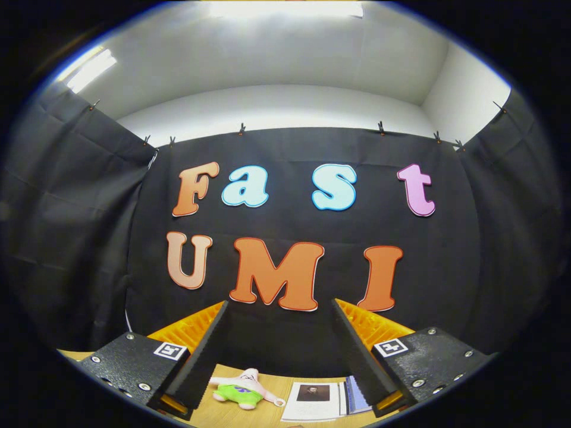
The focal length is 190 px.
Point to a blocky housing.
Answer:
(129, 362)

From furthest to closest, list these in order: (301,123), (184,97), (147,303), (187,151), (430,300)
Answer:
(184,97), (301,123), (187,151), (147,303), (430,300)

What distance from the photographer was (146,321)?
2.245ft

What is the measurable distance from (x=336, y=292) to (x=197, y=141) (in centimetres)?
130.2

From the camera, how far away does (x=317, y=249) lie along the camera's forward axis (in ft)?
2.41

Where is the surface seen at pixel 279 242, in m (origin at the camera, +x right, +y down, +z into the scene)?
(-0.025, 0.130, 0.773)

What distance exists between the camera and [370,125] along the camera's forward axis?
5.352 ft

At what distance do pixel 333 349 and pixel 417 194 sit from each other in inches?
33.95

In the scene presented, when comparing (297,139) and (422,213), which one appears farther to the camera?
(297,139)

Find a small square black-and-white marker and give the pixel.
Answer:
(171, 351)

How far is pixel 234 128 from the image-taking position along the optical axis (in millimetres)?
1640

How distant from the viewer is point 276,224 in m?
0.81

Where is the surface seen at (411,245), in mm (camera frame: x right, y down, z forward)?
(527, 146, 685)

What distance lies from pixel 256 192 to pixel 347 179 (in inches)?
16.52

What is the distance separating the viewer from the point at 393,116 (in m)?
1.71

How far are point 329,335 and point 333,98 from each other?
94.65 inches

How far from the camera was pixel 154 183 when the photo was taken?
102.2 centimetres

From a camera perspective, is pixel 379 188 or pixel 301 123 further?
pixel 301 123

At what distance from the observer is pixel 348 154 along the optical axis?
0.92m
